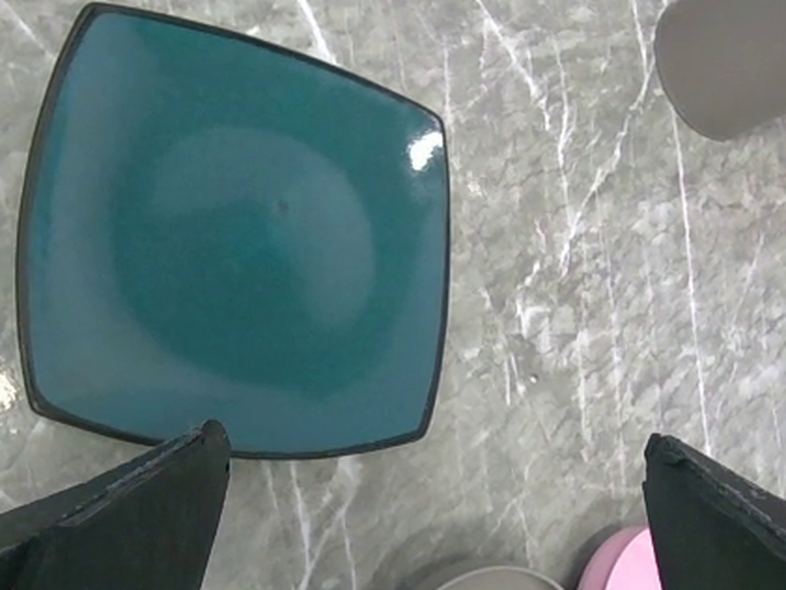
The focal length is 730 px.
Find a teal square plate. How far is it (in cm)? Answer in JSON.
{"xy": [234, 234], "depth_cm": 32.3}
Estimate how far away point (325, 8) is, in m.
0.373
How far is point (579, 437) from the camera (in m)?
0.431
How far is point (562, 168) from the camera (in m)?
0.446
